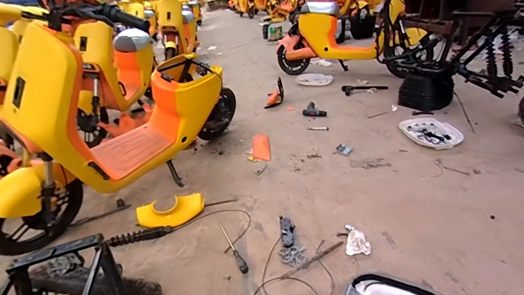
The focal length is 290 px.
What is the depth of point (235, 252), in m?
1.16
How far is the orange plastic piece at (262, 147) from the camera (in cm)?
184.6
